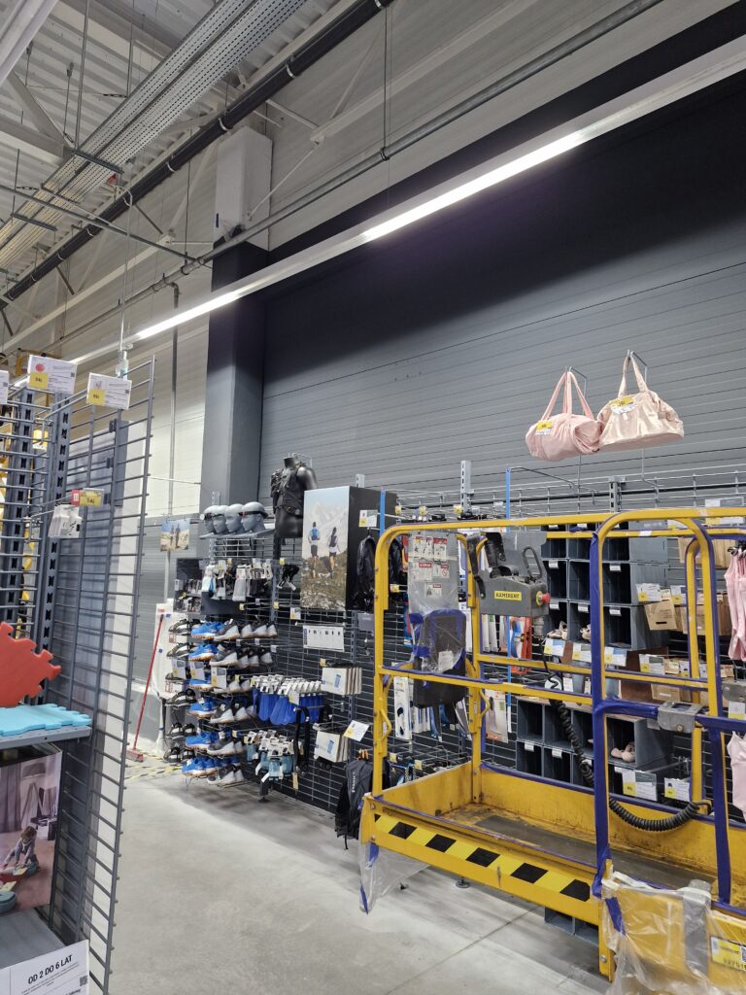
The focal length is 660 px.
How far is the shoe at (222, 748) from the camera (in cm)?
500.6
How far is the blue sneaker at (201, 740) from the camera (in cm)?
525.5
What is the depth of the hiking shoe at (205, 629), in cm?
531.9
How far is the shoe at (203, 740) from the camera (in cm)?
525.5
